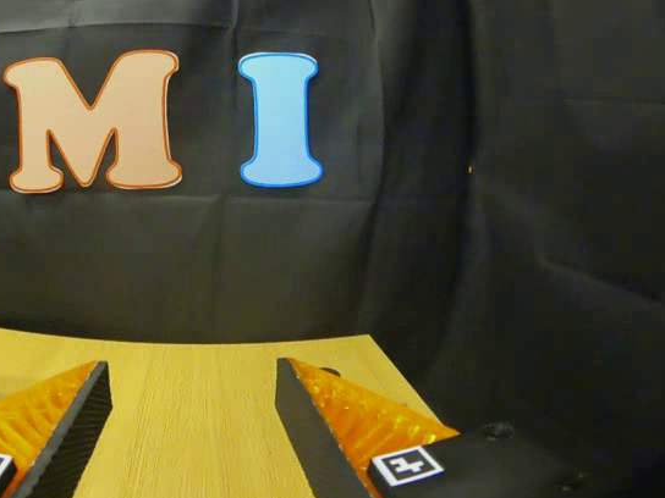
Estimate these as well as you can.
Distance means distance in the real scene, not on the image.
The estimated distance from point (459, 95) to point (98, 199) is eighty-five centimetres.
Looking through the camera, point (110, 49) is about fifty-nine centimetres away.
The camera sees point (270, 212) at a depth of seventy-eight centimetres.
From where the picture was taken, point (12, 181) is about fifty-nine centimetres away.
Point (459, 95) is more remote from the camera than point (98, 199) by twenty-two centimetres.
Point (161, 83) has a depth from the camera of sixty-four centimetres.
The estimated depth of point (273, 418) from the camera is fifty-eight centimetres.
